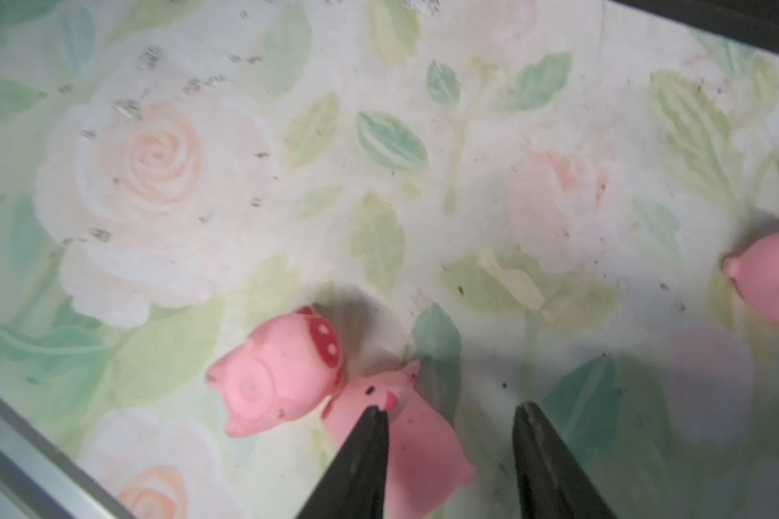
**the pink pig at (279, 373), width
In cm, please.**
4.1

